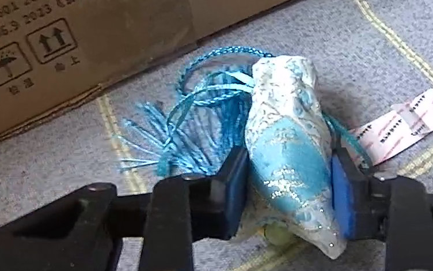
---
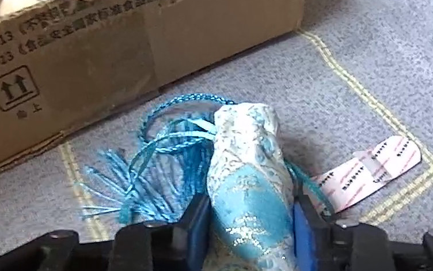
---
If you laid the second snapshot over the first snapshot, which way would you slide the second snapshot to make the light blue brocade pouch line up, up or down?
Up

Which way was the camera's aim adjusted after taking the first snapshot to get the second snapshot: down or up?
Up

